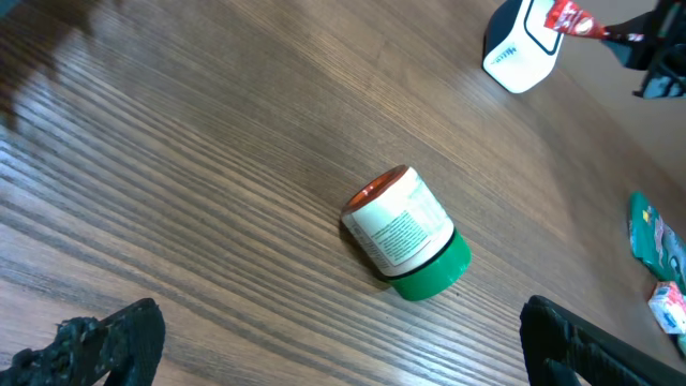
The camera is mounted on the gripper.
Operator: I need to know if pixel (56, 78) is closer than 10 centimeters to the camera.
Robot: no
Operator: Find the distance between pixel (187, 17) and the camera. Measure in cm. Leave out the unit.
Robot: 26
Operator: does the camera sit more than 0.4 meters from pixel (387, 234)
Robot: no
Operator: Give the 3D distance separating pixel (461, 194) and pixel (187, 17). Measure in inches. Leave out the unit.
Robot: 12
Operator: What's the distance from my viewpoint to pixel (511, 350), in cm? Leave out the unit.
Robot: 34
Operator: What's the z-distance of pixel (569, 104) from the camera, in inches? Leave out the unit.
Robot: 25
